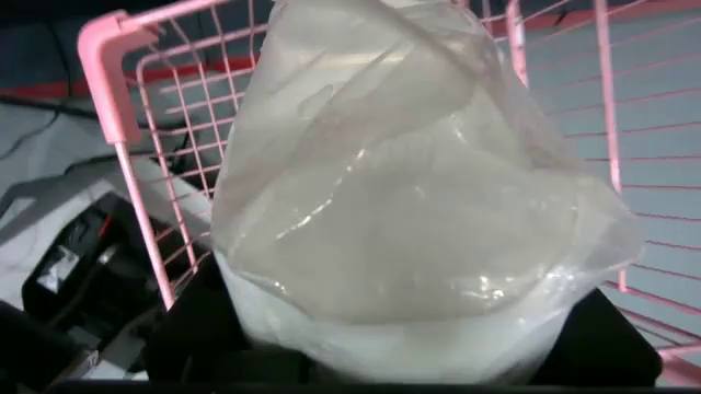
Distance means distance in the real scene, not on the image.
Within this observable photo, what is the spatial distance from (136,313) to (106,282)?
0.09 meters

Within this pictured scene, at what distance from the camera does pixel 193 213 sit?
73.2 centimetres

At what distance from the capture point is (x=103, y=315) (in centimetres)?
74.6

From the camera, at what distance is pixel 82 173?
28.15 inches

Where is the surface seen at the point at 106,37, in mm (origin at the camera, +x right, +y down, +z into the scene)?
(-161, -107, 242)

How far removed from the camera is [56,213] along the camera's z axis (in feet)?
2.30

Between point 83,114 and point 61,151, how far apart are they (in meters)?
0.12

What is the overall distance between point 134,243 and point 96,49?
0.61m

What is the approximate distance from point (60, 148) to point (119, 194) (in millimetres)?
356

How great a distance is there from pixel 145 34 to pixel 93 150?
0.84 meters

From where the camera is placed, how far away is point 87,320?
0.73 meters

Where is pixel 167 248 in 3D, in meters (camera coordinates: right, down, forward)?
(-0.376, 0.111, 0.757)

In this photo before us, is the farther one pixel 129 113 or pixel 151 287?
pixel 151 287

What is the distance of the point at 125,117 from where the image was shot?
265 millimetres

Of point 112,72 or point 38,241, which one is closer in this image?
point 112,72

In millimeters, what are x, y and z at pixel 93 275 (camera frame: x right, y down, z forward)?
(-522, 163, 745)

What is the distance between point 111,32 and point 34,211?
65.6 cm

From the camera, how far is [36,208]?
2.308 ft

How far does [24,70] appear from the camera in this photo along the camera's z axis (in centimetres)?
80.7

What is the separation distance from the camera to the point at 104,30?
24.2 centimetres

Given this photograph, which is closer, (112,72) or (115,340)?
(112,72)
